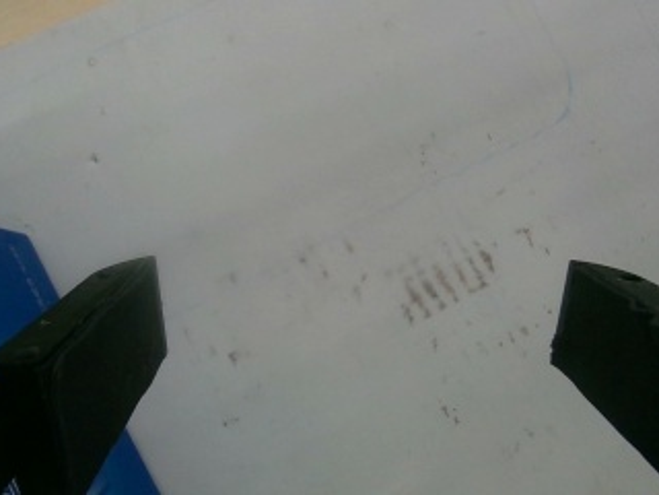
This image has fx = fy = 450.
> depth of pixel (190, 52)
11.6 inches
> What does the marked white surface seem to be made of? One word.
Paper
> What is the distance between the white paper sheet near (309, 155) and pixel (252, 108), measured point to point?
2.0 inches
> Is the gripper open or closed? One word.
Open
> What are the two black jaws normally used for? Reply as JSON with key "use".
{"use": "gripping objects"}
> Could you estimate how far the white paper sheet near (309, 155) is from the camera?
11.8 inches
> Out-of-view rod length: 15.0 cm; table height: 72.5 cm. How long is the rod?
The rod is 15.0 cm long.
